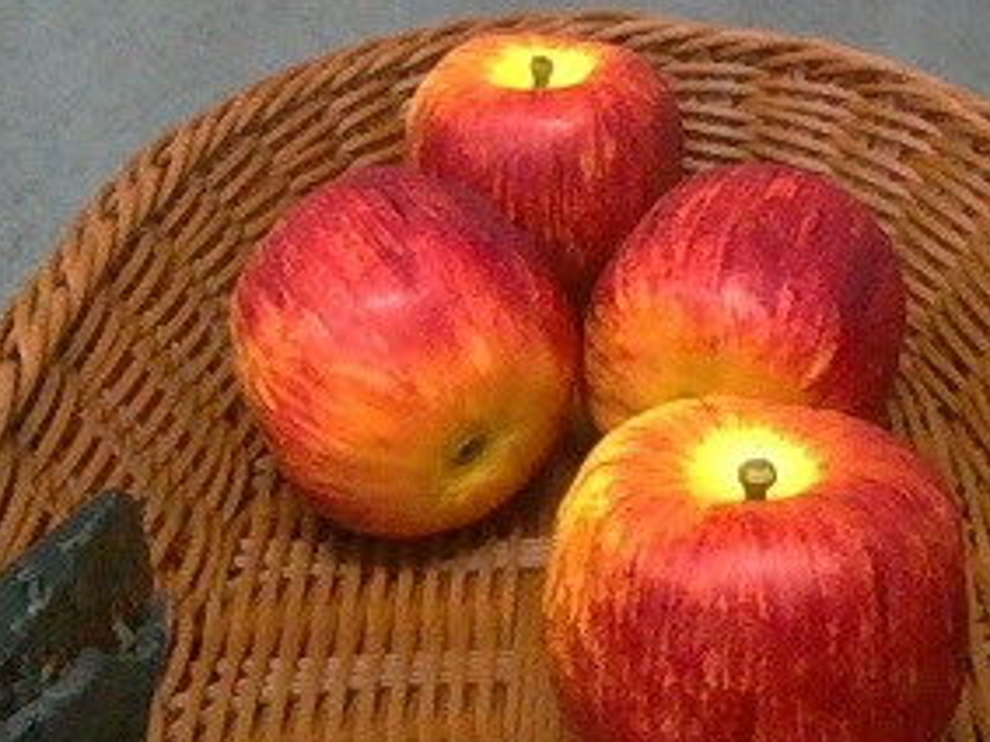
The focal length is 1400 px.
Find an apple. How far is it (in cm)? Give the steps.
Position in the image: (400, 327)
Opposite edges: (272, 224), (527, 478)
Size in the image = sqrt((527 - 272)^2 + (478 - 224)^2) = 360 px
Real size: about 7.3 cm
Distance from the camera = focal length * real size / size in the image = 1400 * 7.3 / 360 = 28.4 cm
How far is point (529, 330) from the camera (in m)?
0.277
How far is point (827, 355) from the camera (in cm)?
26.6
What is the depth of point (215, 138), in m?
0.334
